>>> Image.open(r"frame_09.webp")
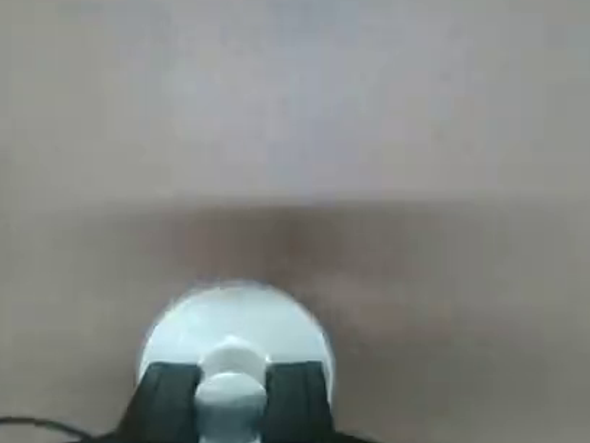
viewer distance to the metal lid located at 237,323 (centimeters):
15.2
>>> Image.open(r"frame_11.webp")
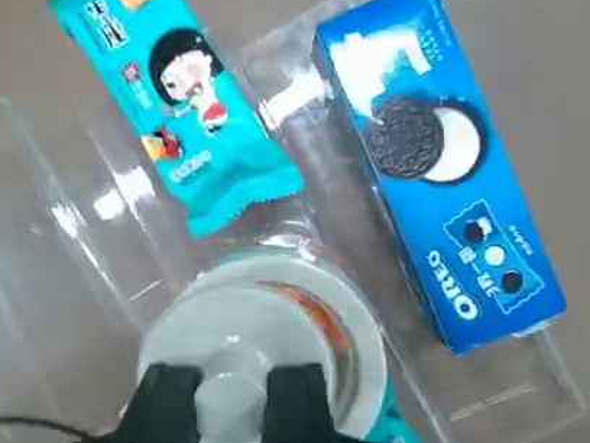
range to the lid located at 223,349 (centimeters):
14.6
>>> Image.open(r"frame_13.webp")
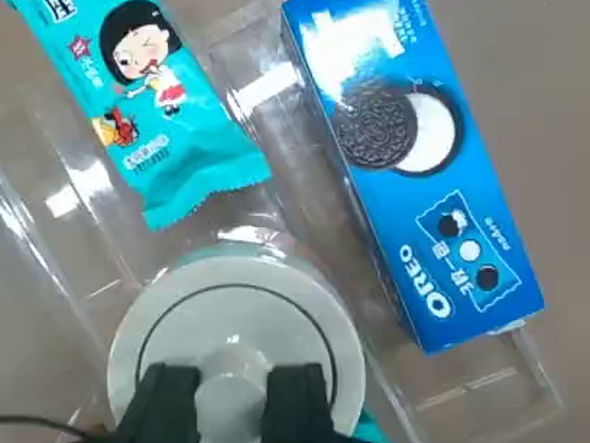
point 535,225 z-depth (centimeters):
34.7
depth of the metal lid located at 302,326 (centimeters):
16.1
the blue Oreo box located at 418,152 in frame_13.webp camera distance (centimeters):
25.5
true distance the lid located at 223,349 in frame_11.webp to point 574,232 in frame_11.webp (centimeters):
28.8
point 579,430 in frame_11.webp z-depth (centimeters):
36.6
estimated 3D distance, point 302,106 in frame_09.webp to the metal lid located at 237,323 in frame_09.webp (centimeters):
10.0
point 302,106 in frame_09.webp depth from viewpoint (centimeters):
21.8
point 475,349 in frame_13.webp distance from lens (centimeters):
35.2
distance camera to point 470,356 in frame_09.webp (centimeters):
23.1
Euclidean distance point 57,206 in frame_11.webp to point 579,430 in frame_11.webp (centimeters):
36.6
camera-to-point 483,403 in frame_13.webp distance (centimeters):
35.5
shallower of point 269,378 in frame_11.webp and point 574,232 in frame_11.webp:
point 269,378 in frame_11.webp
